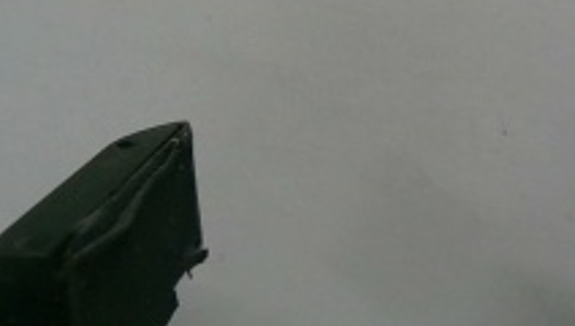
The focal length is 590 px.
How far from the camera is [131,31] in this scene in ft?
0.584

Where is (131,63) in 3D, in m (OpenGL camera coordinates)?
(-0.042, 0.028, -0.173)

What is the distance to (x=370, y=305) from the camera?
0.434 ft

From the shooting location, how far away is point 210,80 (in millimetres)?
166

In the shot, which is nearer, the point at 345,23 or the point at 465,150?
the point at 465,150

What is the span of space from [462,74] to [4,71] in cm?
12.8

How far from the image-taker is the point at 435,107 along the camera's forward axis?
0.149 m

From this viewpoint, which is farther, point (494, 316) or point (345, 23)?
point (345, 23)

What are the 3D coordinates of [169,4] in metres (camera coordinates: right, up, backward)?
(-0.034, 0.047, -0.180)

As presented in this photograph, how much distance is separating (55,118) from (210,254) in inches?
2.36

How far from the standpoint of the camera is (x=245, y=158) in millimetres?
154

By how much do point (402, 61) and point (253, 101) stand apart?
0.136 feet

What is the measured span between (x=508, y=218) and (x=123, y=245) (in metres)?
0.092

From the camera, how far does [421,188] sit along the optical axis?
141 mm

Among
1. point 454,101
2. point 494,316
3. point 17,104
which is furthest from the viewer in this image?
point 17,104

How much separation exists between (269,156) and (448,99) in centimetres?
4.8

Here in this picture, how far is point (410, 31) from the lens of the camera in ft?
0.527

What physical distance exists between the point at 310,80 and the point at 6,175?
8.0cm

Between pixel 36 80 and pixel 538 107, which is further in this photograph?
pixel 36 80

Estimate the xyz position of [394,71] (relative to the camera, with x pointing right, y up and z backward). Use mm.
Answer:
(29, 25, -156)

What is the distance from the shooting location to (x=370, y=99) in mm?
154

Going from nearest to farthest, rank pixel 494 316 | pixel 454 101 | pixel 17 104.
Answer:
pixel 494 316, pixel 454 101, pixel 17 104

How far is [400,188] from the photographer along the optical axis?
142 mm
